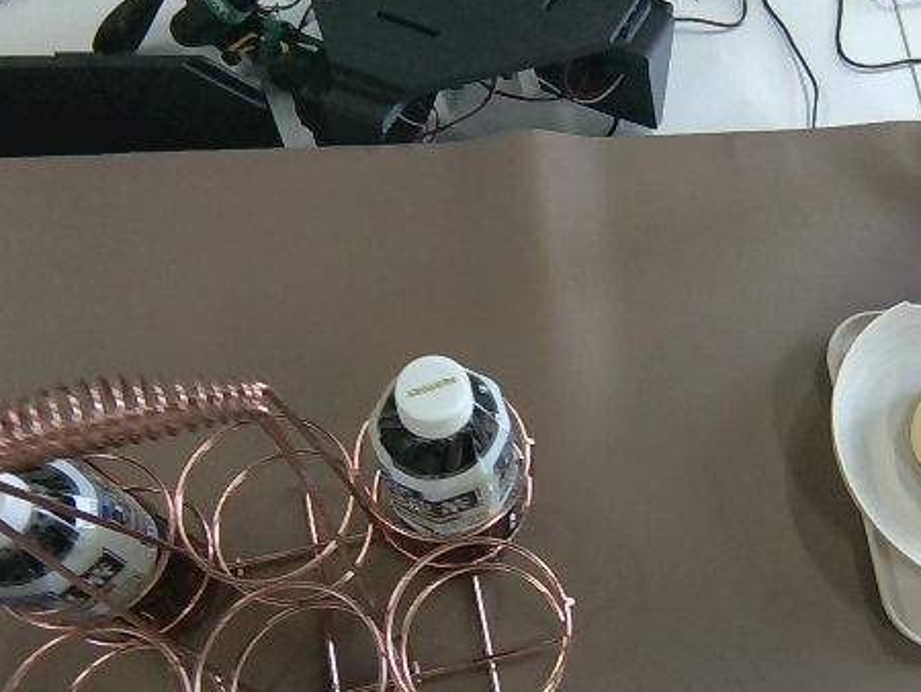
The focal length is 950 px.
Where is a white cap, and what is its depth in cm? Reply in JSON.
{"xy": [434, 394], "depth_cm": 37.3}
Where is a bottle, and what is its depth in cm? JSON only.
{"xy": [443, 439], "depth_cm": 37.8}
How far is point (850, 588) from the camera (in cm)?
57.3
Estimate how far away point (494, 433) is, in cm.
39.5
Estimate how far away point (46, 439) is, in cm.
24.8
